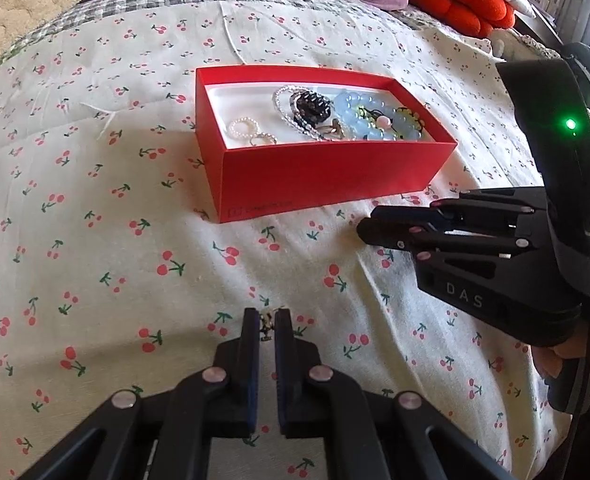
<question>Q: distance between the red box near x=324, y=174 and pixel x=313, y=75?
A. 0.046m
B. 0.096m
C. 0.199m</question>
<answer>B</answer>
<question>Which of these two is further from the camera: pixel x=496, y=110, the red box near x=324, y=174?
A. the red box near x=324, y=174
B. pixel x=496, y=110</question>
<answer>B</answer>
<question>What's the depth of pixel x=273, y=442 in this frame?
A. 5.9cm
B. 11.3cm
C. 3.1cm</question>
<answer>B</answer>
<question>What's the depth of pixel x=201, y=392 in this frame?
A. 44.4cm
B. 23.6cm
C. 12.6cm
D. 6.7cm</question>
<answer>D</answer>
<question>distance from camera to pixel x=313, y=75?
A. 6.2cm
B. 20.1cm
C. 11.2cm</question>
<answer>B</answer>
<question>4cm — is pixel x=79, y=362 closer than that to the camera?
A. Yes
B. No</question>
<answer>B</answer>
